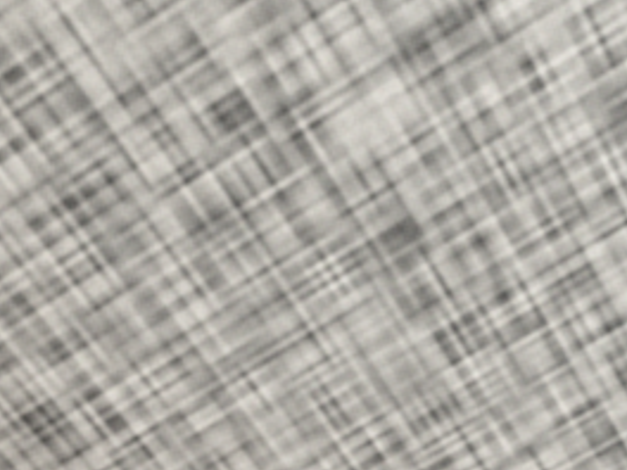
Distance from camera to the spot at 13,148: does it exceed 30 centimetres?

No.

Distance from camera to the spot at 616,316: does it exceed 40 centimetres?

No.

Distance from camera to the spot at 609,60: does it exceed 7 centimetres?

Yes.

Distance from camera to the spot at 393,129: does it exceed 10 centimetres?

Yes.

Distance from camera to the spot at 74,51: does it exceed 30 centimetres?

No.

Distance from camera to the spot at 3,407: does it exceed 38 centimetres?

No.

